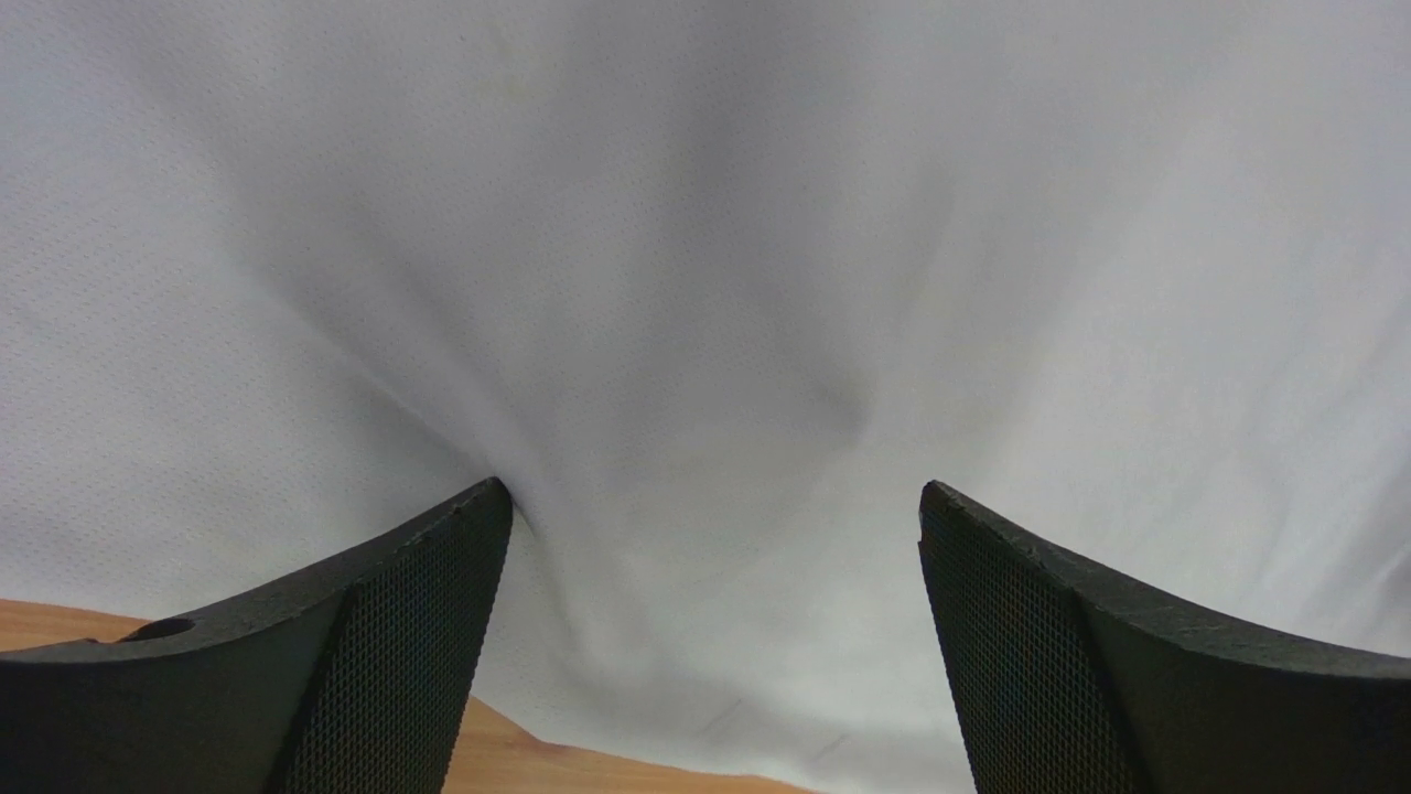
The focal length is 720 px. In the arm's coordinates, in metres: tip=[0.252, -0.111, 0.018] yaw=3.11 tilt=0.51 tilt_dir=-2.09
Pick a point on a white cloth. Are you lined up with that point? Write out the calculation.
White cloth: pixel (722, 266)
Spot straight below the gripper: (696, 463)
Offset right in the picture ≈ 0.005 m
Offset up in the picture ≈ 0.044 m
Picture right, in the arm's axes = (cos(yaw), sin(yaw)) = (cos(3.11), sin(3.11)) = (-1.000, 0.032)
Picture up, in the arm's axes = (-sin(yaw), cos(yaw)) = (-0.032, -1.000)
Move = offset right × picture right + offset up × picture up = 0.005 × (-1.000, 0.032) + 0.044 × (-0.032, -1.000) = (-0.006, -0.044) m
Target = tip + move = (0.252, -0.111) + (-0.006, -0.044) = (0.246, -0.155) m
Length of the move = √((-0.006)² + (-0.044)²) = 0.044 m
Lined up (within 0.02 m)? 0.044 ≥ 0.02, so no
